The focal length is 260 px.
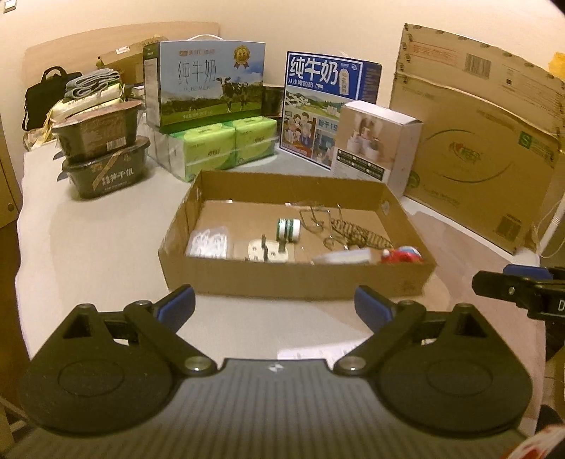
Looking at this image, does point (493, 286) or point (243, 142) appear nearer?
point (493, 286)

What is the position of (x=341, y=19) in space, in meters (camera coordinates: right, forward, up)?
(0.323, 0.971, 0.996)

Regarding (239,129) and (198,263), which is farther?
(239,129)

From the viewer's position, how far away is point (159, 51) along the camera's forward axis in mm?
394

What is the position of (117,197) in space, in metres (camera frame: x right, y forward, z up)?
(-0.325, 0.471, 0.055)

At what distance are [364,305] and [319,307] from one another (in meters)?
0.200

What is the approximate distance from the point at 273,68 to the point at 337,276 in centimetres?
148.0

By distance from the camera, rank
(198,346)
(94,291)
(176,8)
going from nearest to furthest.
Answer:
(198,346), (94,291), (176,8)

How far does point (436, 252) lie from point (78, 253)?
60.6cm

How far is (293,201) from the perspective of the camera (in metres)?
0.478

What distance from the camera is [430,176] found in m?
0.503

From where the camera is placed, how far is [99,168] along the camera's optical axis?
0.432 metres

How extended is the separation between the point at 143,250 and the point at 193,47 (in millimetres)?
410

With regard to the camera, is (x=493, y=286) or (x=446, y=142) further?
(x=446, y=142)

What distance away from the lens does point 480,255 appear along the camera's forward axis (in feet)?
1.317

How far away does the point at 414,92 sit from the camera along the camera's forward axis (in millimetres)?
452

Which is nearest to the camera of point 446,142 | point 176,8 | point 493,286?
point 493,286

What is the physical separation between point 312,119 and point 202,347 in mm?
559

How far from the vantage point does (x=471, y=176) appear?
0.429 meters

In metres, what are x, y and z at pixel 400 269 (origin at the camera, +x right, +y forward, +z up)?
(0.150, 0.287, -0.054)

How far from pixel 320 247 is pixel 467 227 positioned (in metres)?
0.369

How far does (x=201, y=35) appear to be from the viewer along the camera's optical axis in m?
1.395

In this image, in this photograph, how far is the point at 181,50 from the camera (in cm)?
42.1
